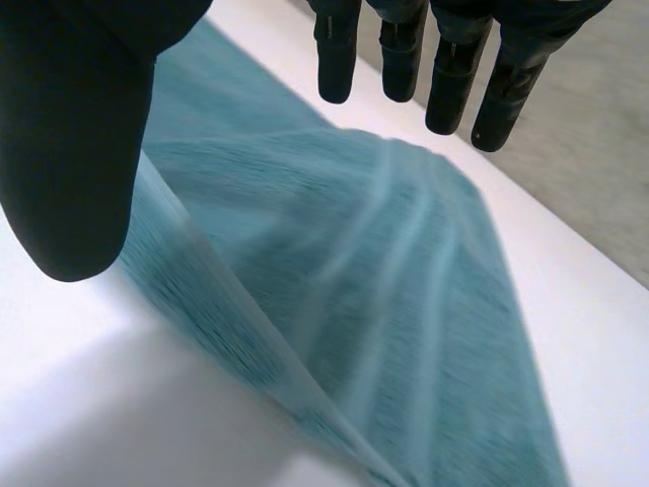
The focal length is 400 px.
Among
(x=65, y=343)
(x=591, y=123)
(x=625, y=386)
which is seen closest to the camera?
(x=65, y=343)

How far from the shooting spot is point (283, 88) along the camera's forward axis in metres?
0.578

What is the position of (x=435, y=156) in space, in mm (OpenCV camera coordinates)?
(174, -127, 608)

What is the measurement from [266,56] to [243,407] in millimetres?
504

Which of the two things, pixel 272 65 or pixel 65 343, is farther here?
pixel 272 65

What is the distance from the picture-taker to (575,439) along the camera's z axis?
1.268ft

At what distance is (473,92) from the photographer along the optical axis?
2.075ft

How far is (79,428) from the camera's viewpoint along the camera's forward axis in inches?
10.38

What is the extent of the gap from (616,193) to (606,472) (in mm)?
375

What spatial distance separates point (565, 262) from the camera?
0.552 metres

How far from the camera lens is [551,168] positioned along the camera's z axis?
0.602 meters

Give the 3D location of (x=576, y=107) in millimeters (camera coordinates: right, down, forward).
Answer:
(362, -189, 561)

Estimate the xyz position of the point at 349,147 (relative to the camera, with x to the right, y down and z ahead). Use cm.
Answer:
(3.9, -12.7, 54.8)

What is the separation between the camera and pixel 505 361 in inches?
16.70

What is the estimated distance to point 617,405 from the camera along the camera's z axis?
42.9 cm

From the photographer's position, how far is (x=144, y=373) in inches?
11.54

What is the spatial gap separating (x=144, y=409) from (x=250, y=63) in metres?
0.487

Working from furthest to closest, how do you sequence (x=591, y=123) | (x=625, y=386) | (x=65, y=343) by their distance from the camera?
(x=591, y=123) → (x=625, y=386) → (x=65, y=343)

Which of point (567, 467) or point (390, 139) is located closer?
point (567, 467)

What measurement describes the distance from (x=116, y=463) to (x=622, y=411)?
490mm

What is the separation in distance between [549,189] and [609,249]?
124 millimetres

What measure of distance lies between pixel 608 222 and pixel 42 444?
0.703 metres
